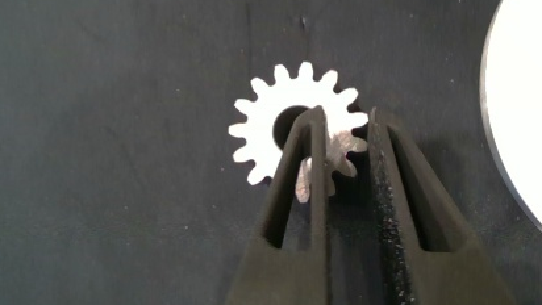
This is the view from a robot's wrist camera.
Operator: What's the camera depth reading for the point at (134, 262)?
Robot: It's 6.2 inches away.
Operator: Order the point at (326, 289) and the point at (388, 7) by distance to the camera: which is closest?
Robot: the point at (326, 289)
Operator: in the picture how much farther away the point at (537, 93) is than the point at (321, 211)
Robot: The point at (537, 93) is farther by 1.8 inches.
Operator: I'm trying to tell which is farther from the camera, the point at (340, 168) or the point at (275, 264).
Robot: Looks like the point at (340, 168).
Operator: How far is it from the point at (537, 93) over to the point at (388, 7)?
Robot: That's roughly 2.3 inches.
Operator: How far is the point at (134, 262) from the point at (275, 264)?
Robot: Around 3.9 inches, point to point.
